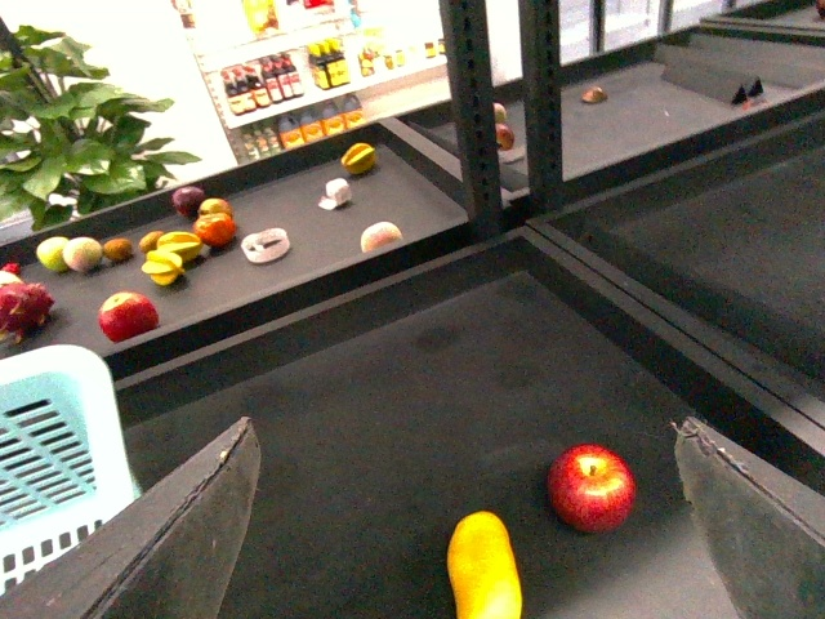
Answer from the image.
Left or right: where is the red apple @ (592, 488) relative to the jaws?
Right, judging by the image.
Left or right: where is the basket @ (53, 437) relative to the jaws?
Left, judging by the image.
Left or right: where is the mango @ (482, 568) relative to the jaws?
Right, judging by the image.
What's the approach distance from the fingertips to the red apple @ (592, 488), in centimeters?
I'd say 25.1 centimeters.
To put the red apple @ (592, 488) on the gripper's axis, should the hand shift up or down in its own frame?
Shift down.
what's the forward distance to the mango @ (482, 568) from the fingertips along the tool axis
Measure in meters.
I'd say 0.201 meters.
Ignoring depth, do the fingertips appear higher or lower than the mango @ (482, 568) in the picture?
The fingertips are higher in the picture.
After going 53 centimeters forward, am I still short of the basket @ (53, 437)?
Nope
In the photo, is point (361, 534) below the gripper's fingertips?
Yep.
